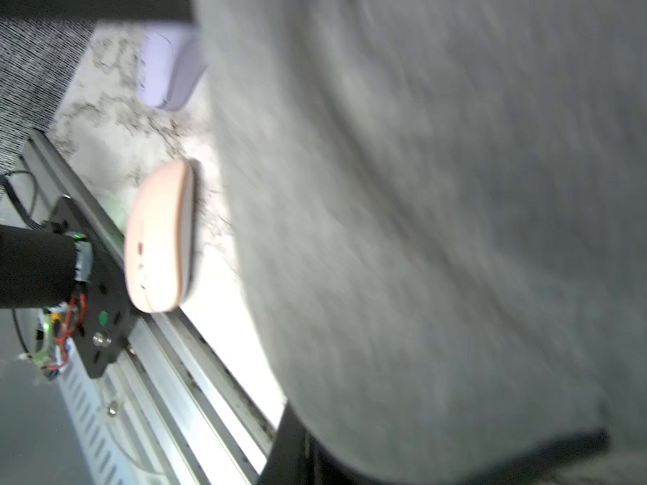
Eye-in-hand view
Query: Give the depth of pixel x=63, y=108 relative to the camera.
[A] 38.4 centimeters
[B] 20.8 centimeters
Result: [A] 38.4 centimeters
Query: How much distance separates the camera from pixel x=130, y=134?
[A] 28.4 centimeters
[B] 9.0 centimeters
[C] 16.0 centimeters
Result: [A] 28.4 centimeters
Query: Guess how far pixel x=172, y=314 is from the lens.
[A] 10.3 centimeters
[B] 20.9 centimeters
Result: [B] 20.9 centimeters
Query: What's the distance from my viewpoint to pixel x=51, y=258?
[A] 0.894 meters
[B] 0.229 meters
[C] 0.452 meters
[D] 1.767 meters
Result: [B] 0.229 meters
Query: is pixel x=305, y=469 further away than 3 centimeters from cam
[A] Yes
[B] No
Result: [A] Yes
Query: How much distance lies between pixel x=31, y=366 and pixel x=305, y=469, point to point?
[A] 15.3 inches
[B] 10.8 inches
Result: [A] 15.3 inches
